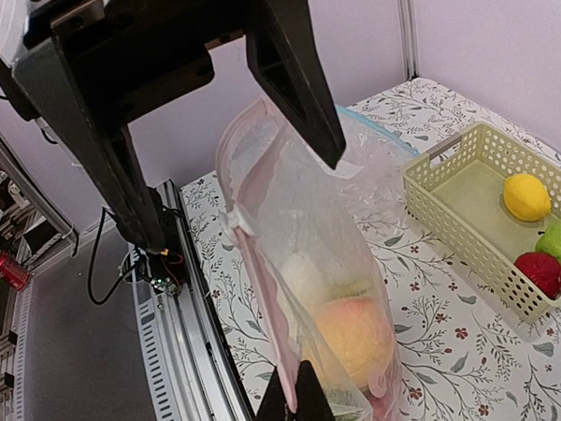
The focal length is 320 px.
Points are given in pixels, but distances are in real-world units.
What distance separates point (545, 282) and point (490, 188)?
23.0 cm

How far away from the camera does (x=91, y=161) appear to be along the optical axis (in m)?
0.08

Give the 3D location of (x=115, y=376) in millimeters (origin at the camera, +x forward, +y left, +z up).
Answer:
(423, 269, -269)

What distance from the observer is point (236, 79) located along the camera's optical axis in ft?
2.17

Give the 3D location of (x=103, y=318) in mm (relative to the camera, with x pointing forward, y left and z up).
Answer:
(511, 332, -201)

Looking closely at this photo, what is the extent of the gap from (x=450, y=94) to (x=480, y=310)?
0.56 metres

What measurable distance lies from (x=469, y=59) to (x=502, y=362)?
646 mm

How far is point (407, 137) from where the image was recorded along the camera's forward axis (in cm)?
61.6

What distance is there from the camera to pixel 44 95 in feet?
0.24

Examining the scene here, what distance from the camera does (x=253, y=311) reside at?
1.468ft

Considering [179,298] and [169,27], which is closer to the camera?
[169,27]

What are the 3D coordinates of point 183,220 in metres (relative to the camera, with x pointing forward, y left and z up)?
(0.640, 0.200, -0.020)

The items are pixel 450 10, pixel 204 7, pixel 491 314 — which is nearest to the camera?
pixel 204 7

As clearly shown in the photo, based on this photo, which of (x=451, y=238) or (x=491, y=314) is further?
(x=451, y=238)

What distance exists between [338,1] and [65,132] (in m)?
0.74

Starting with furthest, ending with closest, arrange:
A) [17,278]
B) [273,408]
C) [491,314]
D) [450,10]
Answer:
[17,278]
[450,10]
[491,314]
[273,408]

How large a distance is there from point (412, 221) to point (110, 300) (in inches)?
21.97

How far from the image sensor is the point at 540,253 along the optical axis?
307mm

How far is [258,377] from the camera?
14.85 inches

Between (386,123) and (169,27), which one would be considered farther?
(386,123)

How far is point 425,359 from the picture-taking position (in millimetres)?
332

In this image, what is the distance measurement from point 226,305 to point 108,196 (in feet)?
1.35

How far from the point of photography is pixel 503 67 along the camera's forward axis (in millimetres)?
520
